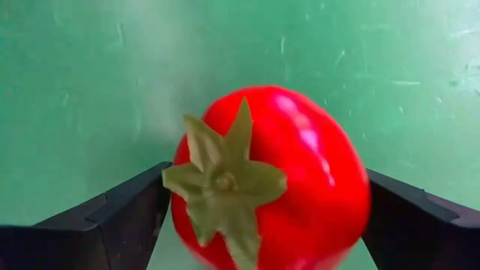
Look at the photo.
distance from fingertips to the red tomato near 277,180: 4 centimetres
